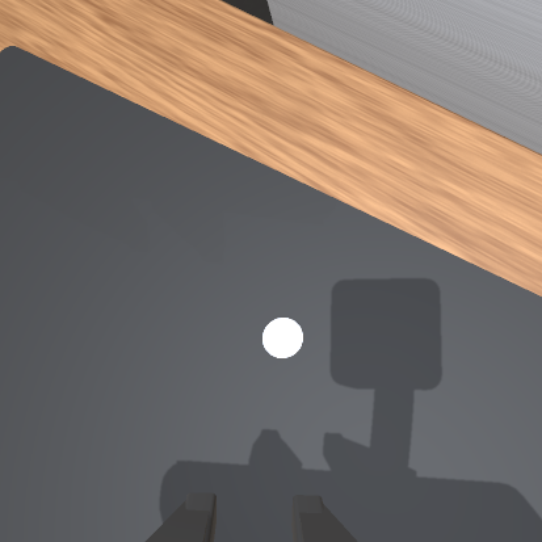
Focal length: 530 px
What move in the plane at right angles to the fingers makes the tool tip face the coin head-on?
That's 1.3 centimeters right and 1.0 centimeters up.

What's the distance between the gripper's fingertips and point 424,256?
17.1 centimeters from the fingertips.

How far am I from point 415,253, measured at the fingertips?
About 17.1 centimeters straight-line.

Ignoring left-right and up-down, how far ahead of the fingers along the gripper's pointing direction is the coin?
13.4 centimeters along the approach axis.

